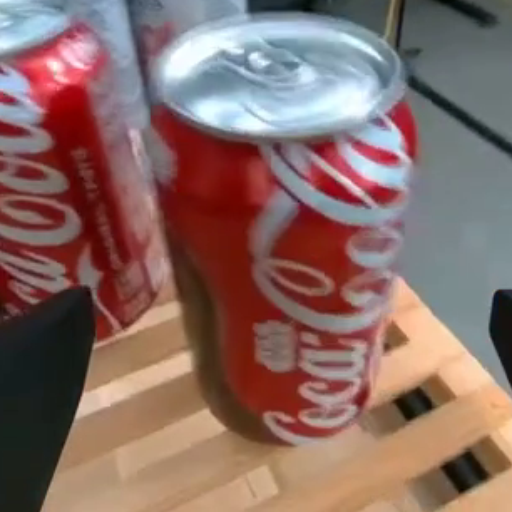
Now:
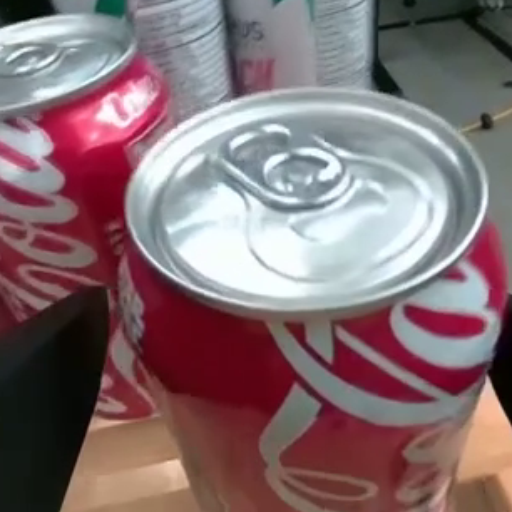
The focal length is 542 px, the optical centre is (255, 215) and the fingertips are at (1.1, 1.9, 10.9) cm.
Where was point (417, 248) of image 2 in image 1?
[357, 104]
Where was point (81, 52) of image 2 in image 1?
[27, 12]
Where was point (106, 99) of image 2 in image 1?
[63, 47]
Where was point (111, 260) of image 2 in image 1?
[80, 186]
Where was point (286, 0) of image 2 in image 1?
out of view
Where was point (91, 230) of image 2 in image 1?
[62, 158]
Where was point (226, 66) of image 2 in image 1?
[130, 32]
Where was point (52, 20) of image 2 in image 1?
out of view
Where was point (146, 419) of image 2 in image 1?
[112, 340]
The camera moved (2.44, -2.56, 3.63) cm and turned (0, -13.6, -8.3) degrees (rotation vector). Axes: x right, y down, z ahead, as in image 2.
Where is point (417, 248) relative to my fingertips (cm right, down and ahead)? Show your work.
Match in image 1: (357, 104)
Lens distortion: small
With the camera's turn undone = (357, 104) rotated by (0, 13.6, 8.3) degrees = (516, 122)
Disparity in y = 122 - 248 = -126 px
Pixels from centre = 122 - 215 = -93 px
Depth = (focal length × move down - pixels from centre × move ahead) / disparity = (542 × (-2.56) - (-93) × 3.63) / (-126) = (-1387.52 - (-337.59)) / (-126) = -1049.93 / (-126) = 8.3 cm
Right of the camera = (x - centre x) × depth / focal length = (417 - 255) × 8.3 / 542 = 2.5 cm
Down from the camera = (y - centre y) × depth / focal length = (248 - 215) × 8.3 / 542 = 0.5 cm
From the fingertips = (right, down, depth) - fingertips = (2.5, 0.5, 8.3) - (1.1, 1.9, 10.9) = (1.4, -1.4, -2.6) cm
Would the fingertips close on that exact spot? no
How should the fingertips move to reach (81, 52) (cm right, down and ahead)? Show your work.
Match in image 1: (27, 12)
Lens distortion: small
With the camera's turn undone = (27, 12) rotated by (0, 13.6, 8.3) degrees = (196, 4)
Disparity in x = 196 - 81 = 115 px
Pixels from centre = 196 - 255 = -59 px
Depth = (focal length × move right - pixels from centre × move ahead) / disparity = (542 × 2.44 - (-59) × 3.63) / 115 = (1322.48 - (-214.17)) / 115 = 1536.65 / 115 = 13.4 cm
Right of the camera = (x - centre x) × depth / focal length = (81 - 255) × 13.4 / 542 = -4.3 cm
Down from the camera = (y - centre y) × depth / focal length = (52 - 215) × 13.4 / 542 = -4.0 cm
From the fingertips = (right, down, depth) - fingertips = (-4.3, -4.0, 13.4) - (1.1, 1.9, 10.9) = (-5.4, -5.9, 2.5) cm
Would the fingertips close on that exact spot? no
